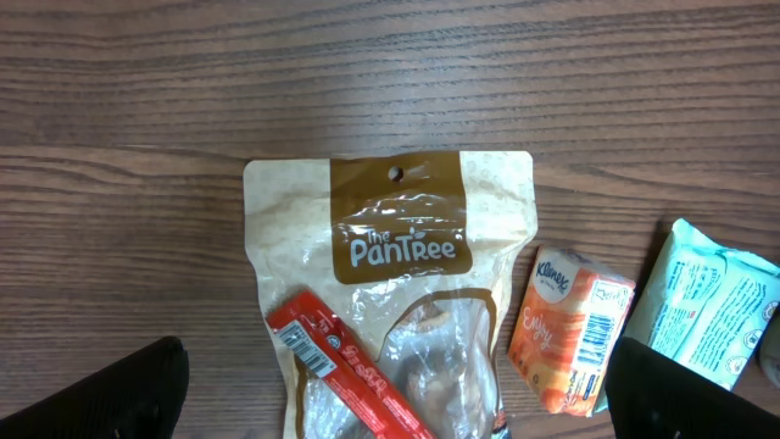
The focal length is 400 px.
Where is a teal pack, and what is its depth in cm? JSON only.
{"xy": [708, 300], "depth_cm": 22.9}
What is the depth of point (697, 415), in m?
0.064
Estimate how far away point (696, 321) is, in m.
0.232
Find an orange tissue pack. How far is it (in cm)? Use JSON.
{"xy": [578, 294], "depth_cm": 19.0}
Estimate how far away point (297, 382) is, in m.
0.219
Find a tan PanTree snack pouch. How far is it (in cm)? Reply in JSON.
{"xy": [394, 233], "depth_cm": 20.2}
